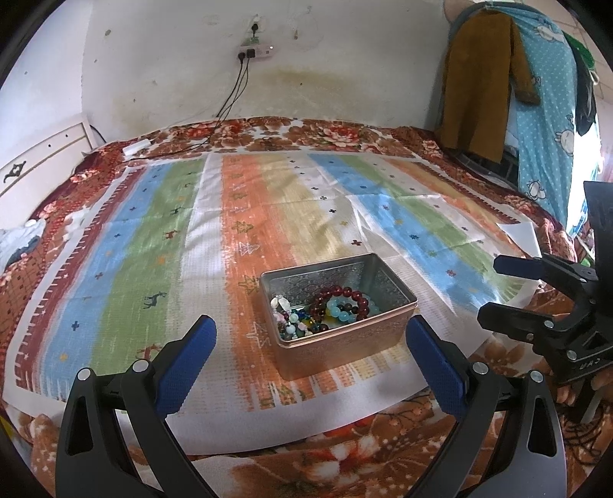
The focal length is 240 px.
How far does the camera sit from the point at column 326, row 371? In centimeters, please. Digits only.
22.1
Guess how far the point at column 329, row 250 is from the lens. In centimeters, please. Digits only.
39.3
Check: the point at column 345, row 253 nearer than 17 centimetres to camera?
no
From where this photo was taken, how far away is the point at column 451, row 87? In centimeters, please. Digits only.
88.7
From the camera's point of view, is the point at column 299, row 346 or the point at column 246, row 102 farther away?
point at column 246, row 102
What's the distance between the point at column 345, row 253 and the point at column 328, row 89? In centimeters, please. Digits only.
107.1
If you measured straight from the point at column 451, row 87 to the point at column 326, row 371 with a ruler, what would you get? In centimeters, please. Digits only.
145.4
